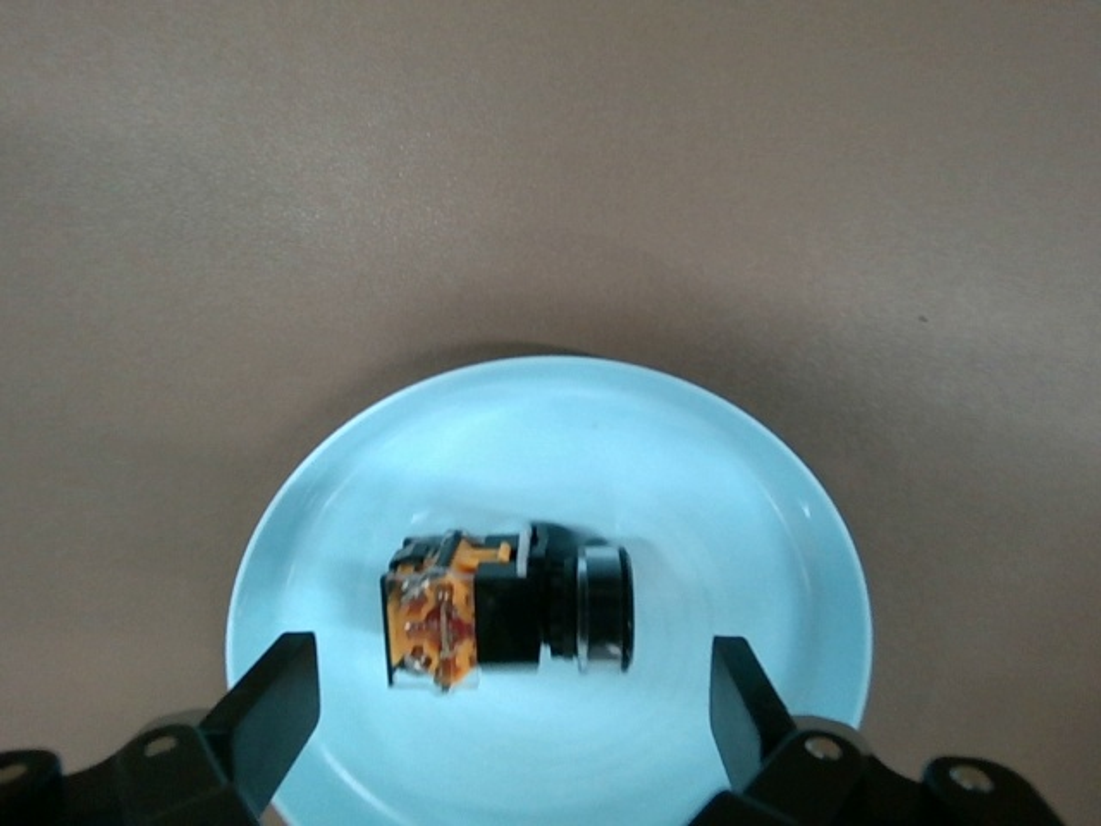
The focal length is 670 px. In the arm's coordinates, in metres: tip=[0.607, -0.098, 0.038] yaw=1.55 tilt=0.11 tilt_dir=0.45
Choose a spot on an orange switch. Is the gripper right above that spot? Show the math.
Orange switch: at (508, 603)
Going straight down, the gripper lands at: (514, 645)
Offset right in the picture ≈ -0.001 m
Offset up in the picture ≈ 0.012 m
Picture right, in the arm's axes = (cos(yaw), sin(yaw)) = (cos(1.55), sin(1.55)) = (0.021, 1.000)
Picture up, in the arm's axes = (-sin(yaw), cos(yaw)) = (-1.000, 0.021)
Move = offset right · picture right + offset up · picture up = -0.001 · (0.021, 1.000) + 0.012 · (-1.000, 0.021) = (-0.012, -0.001) m
Target = tip + move = (0.607, -0.098) + (-0.012, -0.001) = (0.595, -0.099) m
Distance to move = √((-0.012)² + (-0.001)²) = 0.012 m
Lined up (within 0.02 m)? 0.012 < 0.02, so yes
